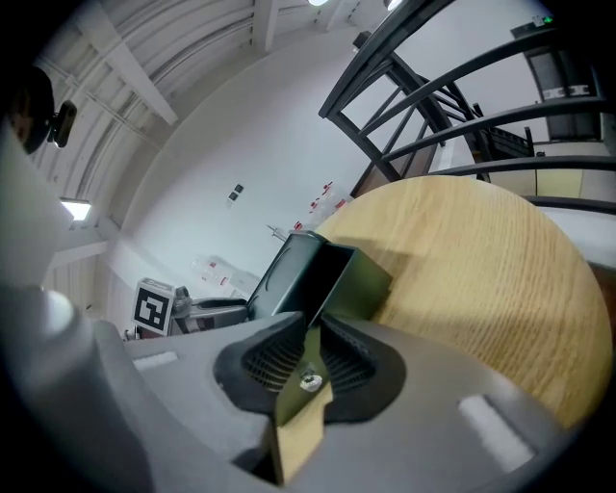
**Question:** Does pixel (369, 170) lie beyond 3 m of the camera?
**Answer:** no

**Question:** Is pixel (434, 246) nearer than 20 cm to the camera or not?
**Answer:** yes

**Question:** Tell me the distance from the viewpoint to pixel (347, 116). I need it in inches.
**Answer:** 71.7

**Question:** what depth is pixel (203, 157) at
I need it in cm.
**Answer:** 134.9

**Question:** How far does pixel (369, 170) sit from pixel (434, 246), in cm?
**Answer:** 238.4

